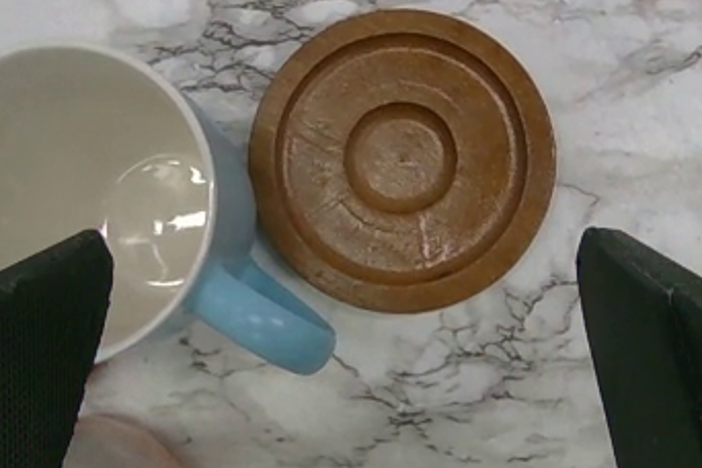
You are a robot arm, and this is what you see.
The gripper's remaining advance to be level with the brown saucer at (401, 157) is ten centimetres.
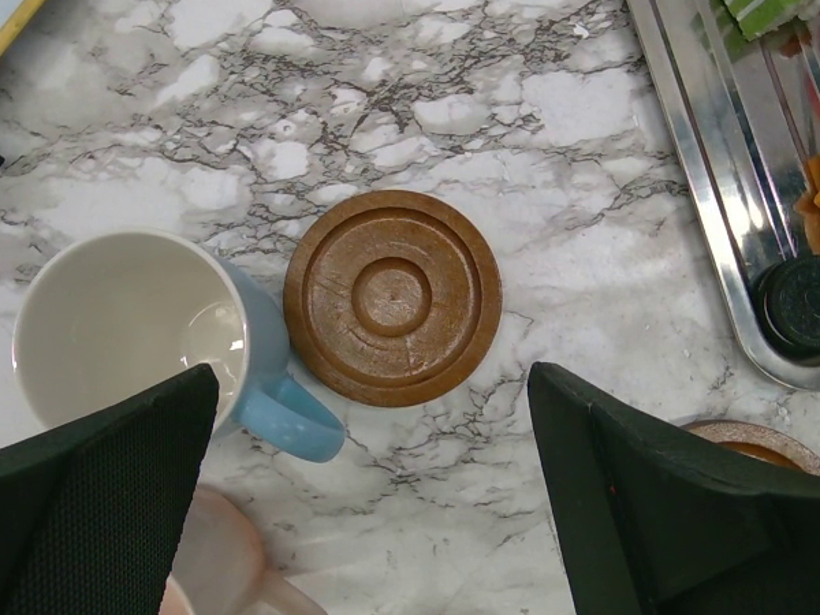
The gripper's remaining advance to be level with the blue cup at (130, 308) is seven centimetres.
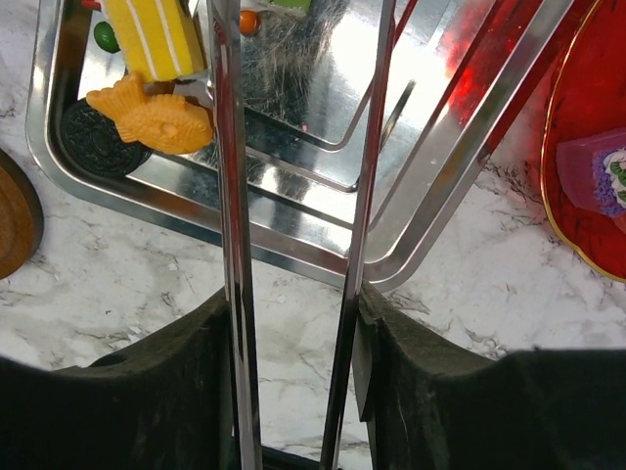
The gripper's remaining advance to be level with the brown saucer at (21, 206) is eight centimetres.
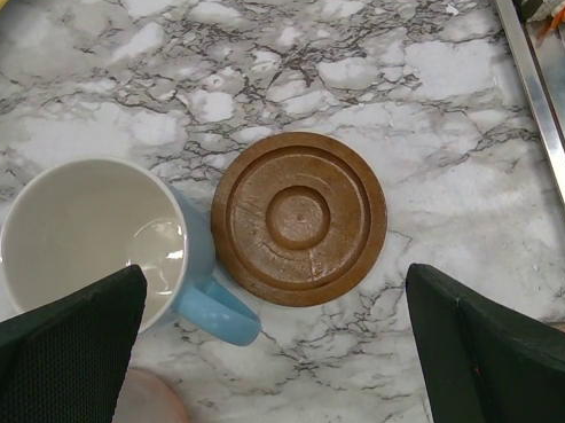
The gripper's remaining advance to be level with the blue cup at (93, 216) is seven centimetres.
